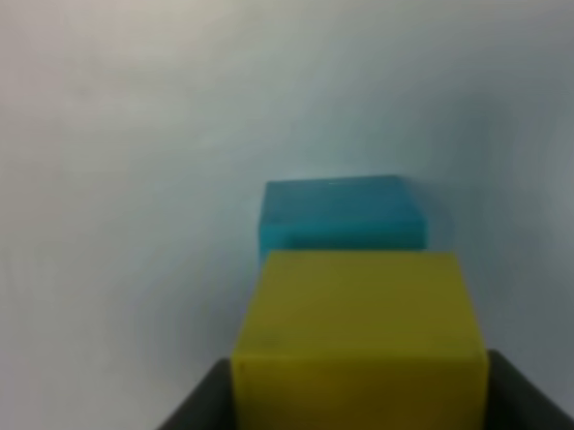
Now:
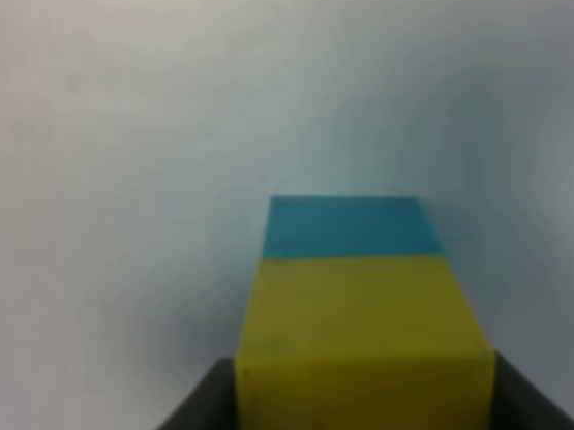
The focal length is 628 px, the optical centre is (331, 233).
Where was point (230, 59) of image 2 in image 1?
[213, 61]
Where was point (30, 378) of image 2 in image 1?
[53, 361]
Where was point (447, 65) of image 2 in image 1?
[403, 53]
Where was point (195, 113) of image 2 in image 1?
[186, 110]
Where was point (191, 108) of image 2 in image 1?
[182, 106]
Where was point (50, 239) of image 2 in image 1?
[65, 231]
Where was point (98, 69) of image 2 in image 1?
[99, 77]
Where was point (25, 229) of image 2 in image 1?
[42, 224]
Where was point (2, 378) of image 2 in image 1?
[28, 363]
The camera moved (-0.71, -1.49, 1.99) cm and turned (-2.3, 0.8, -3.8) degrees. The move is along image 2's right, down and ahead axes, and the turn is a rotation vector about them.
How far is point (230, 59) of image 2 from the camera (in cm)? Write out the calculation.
Match in image 1: (213, 61)
Lens distortion: small
Corrected for the turn = (213, 61) rotated by (2.3, -0.8, 3.8) degrees = (215, 25)
Shift in y = 25 - 59 = -34 px
Pixels from centre = 25 - 233 = -208 px
Depth = (focal length · move down - pixels from centre · move ahead) / shift = (628 · (-1.49) - (-208) · 1.99) / (-34) = (-935.72 - (-413.92)) / (-34) = -521.8 / (-34) = 15.3 cm
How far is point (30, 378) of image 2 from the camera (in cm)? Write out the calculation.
Match in image 1: (53, 361)
Lens distortion: small
Corrected for the turn = (53, 361) rotated by (2.3, -0.8, 3.8) degrees = (37, 317)
Shift in y = 317 - 378 = -61 px
Pixels from centre = 317 - 233 = 84 px
Depth = (focal length · move down - pixels from centre · move ahead) / shift = (628 · (-1.49) - 84 · 1.99) / (-61) = (-935.72 - 167.16) / (-61) = -1102.88 / (-61) = 18.1 cm
